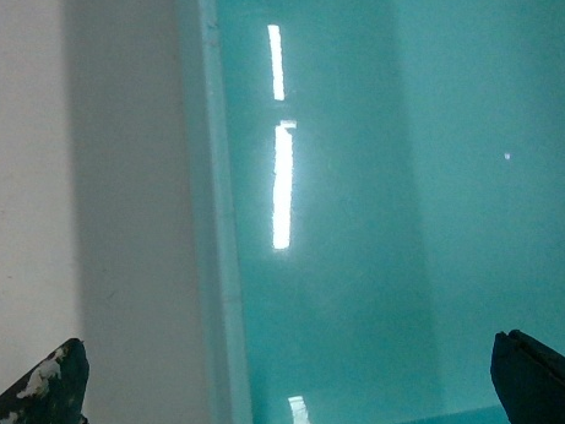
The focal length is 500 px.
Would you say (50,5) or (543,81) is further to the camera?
(543,81)

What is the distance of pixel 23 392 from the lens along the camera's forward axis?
0.08m

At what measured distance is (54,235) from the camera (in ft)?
0.58

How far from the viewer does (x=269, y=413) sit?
18.5cm

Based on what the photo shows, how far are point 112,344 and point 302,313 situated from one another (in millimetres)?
75

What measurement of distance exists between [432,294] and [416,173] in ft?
0.18

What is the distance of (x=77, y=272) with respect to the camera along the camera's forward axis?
0.18 meters

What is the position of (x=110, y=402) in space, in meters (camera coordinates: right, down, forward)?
(-0.064, 0.071, 0.177)

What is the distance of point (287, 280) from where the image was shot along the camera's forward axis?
20.1 cm

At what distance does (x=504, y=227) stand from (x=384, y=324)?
0.07 metres

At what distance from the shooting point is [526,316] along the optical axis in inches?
8.97

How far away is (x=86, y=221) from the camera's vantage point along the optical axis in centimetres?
18.2

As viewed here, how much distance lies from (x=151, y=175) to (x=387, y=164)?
0.10 m

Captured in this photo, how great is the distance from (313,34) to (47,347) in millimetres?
166

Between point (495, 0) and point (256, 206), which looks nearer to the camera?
point (256, 206)

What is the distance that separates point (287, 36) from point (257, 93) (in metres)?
0.03

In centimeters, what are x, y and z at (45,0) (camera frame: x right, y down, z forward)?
(-9.2, -8.3, 19.3)

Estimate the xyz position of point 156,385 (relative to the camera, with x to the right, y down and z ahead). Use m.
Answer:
(-0.048, 0.066, 0.183)

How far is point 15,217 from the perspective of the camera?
0.567 feet

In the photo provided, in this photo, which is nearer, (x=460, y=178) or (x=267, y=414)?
(x=267, y=414)

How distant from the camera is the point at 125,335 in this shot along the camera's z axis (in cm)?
18.1
